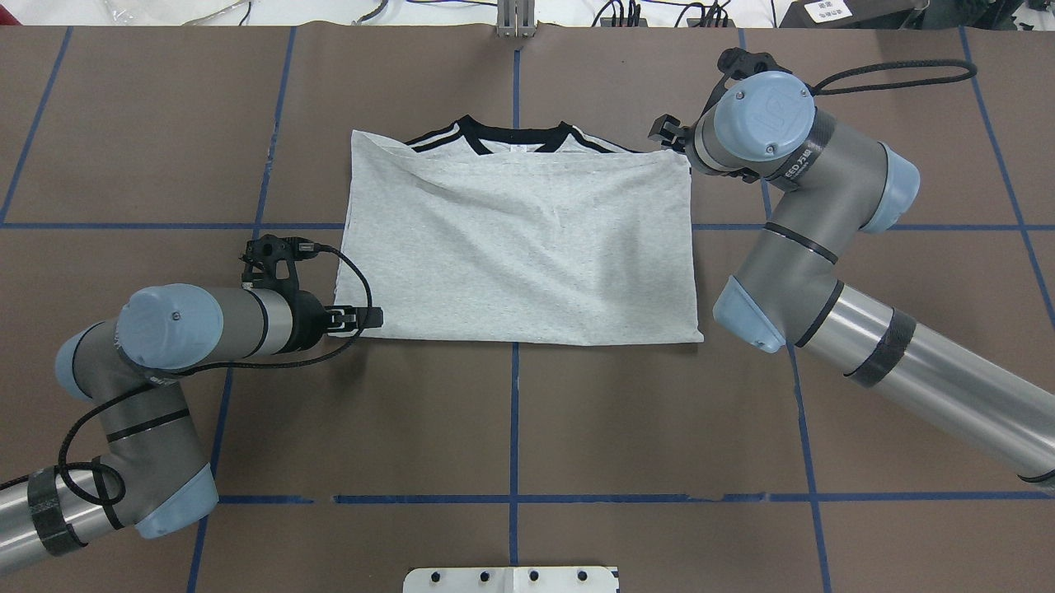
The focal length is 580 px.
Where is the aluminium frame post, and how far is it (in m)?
(514, 18), 0.991 m
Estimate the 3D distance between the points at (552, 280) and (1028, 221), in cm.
75.9
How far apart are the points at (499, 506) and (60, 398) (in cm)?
62.3
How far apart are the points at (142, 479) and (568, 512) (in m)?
0.479
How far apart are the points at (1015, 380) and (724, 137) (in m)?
0.326
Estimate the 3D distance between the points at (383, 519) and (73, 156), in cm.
77.6
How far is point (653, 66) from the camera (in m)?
1.015
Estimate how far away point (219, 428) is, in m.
0.787
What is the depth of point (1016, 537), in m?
0.754
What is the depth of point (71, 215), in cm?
89.5
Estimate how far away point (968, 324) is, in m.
0.853
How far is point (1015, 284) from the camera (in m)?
0.872
